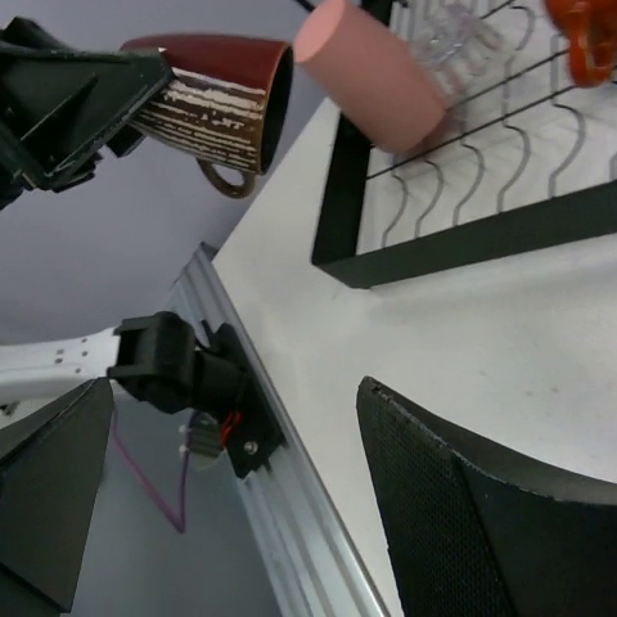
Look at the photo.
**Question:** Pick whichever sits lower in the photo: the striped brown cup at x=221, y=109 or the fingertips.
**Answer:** The fingertips are lower in the photo.

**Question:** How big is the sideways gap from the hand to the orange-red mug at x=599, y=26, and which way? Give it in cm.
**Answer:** Relative to the jaws, the side-to-side position of the orange-red mug at x=599, y=26 is 22.8 cm to the right.

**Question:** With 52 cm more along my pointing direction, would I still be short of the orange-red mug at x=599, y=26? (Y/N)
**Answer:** N

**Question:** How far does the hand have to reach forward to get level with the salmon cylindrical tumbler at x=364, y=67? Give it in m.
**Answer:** The approach-axis offset between the TCP and the salmon cylindrical tumbler at x=364, y=67 is 0.336 m.

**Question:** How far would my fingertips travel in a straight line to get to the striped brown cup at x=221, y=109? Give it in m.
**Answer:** The separation between the fingertips and the striped brown cup at x=221, y=109 measures 0.130 m.

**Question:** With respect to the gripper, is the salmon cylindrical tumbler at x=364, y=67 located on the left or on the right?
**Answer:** Aligning the TCP with the salmon cylindrical tumbler at x=364, y=67 requires a shift to the right.

